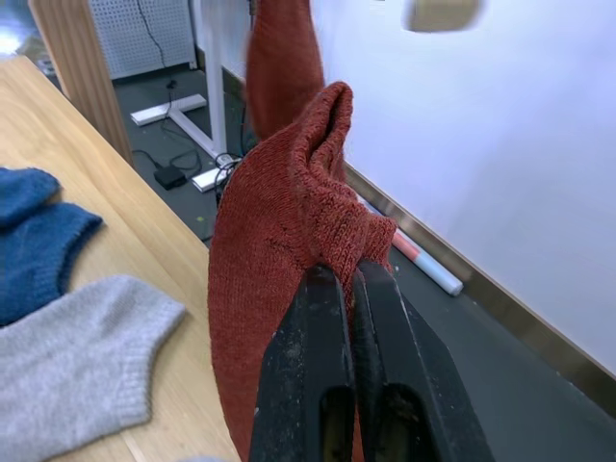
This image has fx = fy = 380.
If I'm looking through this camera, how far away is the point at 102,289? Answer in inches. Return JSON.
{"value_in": 9.8}
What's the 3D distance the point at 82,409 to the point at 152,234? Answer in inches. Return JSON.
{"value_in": 5.3}
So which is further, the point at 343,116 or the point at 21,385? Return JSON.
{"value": "point at 21,385"}
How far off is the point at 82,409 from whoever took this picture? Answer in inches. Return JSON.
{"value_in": 8.3}
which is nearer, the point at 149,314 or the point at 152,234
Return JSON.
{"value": "point at 149,314"}
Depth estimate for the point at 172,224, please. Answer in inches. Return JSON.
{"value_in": 12.2}
